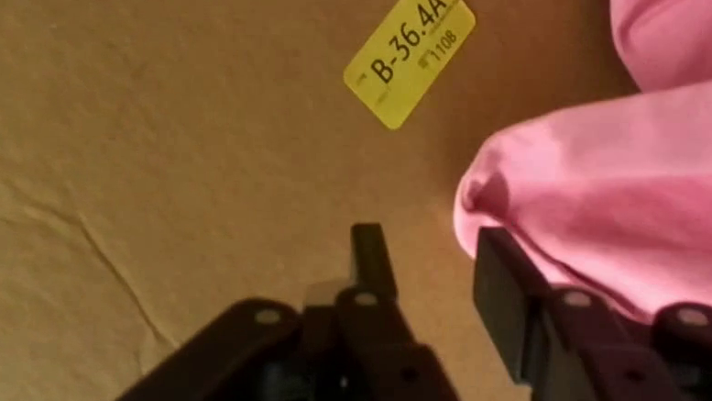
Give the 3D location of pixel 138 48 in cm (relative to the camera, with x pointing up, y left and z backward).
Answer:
(3.9, 5.6, -16.8)

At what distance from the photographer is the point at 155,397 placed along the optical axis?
0.10 meters

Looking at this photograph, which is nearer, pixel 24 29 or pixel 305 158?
pixel 24 29

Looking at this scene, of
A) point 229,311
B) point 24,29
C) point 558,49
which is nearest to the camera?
point 229,311

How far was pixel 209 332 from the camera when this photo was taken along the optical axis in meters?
0.11

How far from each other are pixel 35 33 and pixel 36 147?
0.03 m

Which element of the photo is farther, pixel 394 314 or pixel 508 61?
pixel 508 61

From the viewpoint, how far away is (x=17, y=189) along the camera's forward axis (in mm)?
158

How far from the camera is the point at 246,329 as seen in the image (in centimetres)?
11.4

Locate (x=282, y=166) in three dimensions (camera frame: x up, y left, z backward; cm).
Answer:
(1.0, 2.1, -19.1)

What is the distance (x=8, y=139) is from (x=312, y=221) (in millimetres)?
85

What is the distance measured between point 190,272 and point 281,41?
69 mm

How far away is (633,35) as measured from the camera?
0.771ft

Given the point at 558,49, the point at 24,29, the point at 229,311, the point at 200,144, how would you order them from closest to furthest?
1. the point at 229,311
2. the point at 24,29
3. the point at 200,144
4. the point at 558,49

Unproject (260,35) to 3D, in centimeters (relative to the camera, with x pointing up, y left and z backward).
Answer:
(4.6, 2.7, -18.4)

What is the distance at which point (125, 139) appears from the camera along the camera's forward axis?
6.65 inches

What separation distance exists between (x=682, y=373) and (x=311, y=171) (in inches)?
4.30

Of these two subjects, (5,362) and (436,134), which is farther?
(436,134)

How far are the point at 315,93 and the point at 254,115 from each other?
0.02 meters

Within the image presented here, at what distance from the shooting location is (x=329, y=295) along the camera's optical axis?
0.645 feet

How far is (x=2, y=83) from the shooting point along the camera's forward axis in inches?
6.04

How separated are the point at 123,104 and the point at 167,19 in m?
0.03

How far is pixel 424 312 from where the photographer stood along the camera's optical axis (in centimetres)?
22.4
